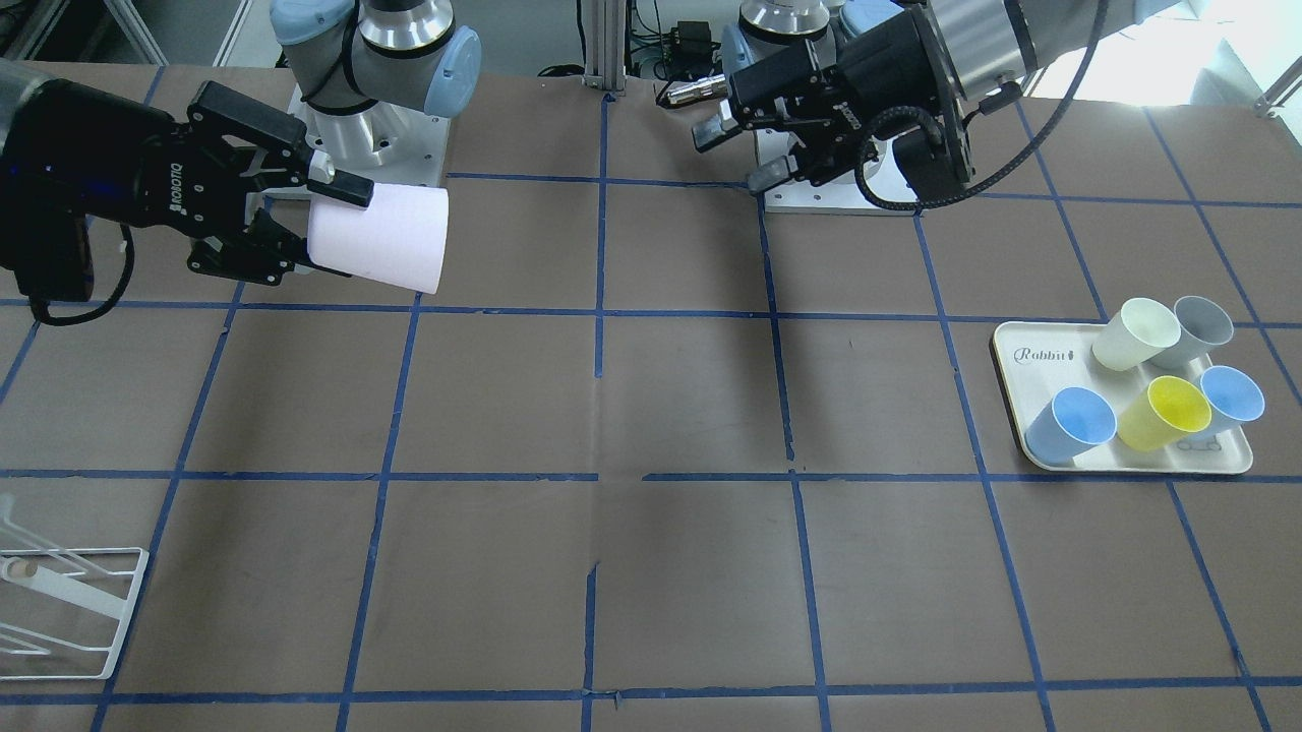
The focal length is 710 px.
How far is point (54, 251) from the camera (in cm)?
38.1
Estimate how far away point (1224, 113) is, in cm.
122.9
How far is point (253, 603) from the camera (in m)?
0.765
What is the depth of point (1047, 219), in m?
1.093
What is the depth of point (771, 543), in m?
0.821
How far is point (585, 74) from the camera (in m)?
1.168
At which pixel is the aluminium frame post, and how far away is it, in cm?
(605, 19), 109.0 cm
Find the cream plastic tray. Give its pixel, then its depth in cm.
(1037, 362), 95.9 cm
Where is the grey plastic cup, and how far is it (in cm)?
(1202, 326), 93.7 cm
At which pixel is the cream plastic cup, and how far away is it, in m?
(1142, 327), 0.938 m
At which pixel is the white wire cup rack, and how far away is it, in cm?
(62, 612), 74.4 cm
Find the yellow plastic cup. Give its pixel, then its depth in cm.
(1173, 408), 88.0 cm
